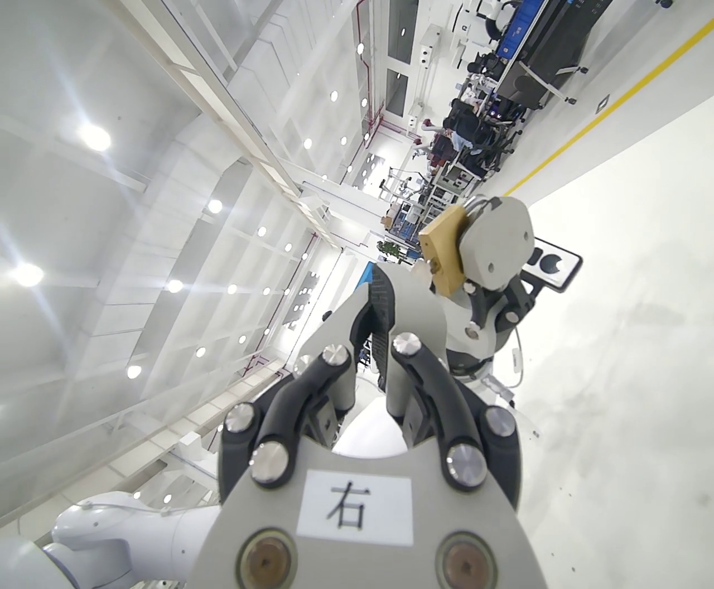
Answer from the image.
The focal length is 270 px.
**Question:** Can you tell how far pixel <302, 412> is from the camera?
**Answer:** 0.08 m

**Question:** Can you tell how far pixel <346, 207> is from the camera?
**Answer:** 5.55 m

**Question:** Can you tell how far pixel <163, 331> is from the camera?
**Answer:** 4.30 m

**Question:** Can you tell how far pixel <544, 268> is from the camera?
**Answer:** 0.24 m

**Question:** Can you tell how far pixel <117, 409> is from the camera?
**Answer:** 4.00 m

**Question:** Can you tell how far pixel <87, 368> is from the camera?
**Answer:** 3.27 m

